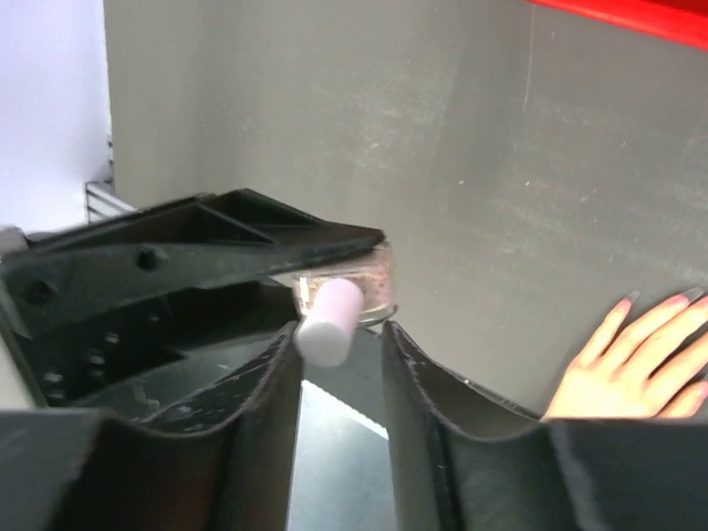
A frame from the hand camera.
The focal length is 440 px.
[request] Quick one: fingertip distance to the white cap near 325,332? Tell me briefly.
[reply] From the fingertips, the distance to the white cap near 325,332 comes to 27 mm.
